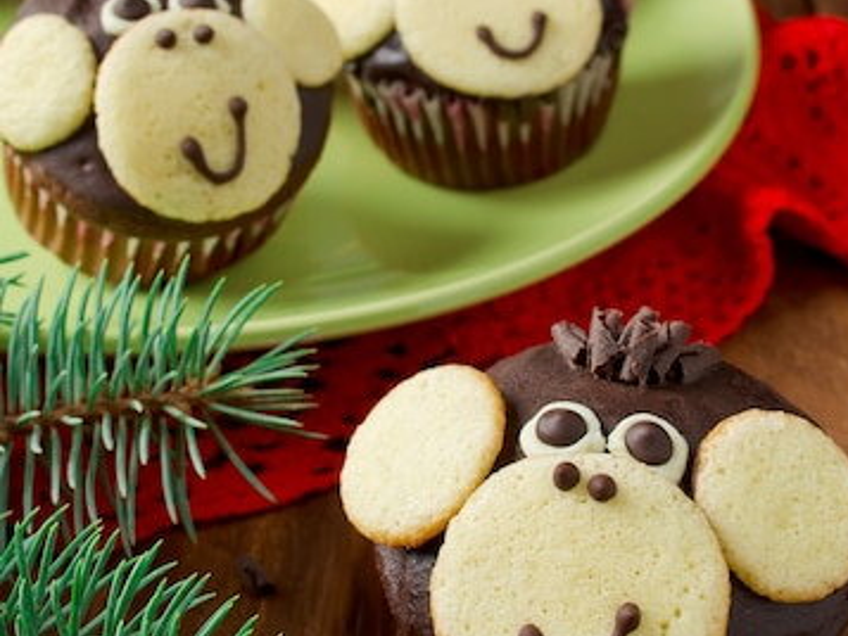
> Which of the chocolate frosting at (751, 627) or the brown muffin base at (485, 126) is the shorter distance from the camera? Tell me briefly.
Looks like the chocolate frosting.
